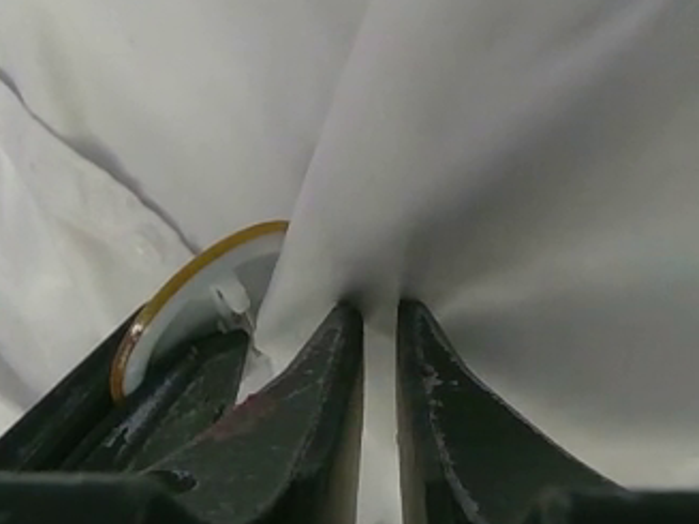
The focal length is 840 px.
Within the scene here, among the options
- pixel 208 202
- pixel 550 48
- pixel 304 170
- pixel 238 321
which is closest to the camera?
pixel 550 48

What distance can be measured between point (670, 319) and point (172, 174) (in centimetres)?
13.3

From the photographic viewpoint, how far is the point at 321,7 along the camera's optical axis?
161 mm

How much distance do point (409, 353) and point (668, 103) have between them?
6.1cm

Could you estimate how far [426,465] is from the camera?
8.5cm

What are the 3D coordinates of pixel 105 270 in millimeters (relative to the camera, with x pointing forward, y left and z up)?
(275, 78, -2)

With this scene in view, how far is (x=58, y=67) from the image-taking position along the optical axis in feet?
0.76

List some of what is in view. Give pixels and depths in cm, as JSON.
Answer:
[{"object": "brooch", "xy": [169, 309], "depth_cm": 14.5}, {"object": "garment", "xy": [571, 60], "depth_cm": 13.9}]

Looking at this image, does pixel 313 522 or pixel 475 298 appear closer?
pixel 313 522

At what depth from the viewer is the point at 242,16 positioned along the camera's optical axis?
0.18 m

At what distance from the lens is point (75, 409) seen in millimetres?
145

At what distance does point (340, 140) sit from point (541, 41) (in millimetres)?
52

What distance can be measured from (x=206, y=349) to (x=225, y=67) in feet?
0.23

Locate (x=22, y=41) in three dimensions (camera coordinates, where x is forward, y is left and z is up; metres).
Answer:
(0.237, 0.092, 0.062)

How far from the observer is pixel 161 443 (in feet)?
0.48

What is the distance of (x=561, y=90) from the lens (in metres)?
0.14

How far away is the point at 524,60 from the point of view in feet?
0.47

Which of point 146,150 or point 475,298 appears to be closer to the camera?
point 475,298
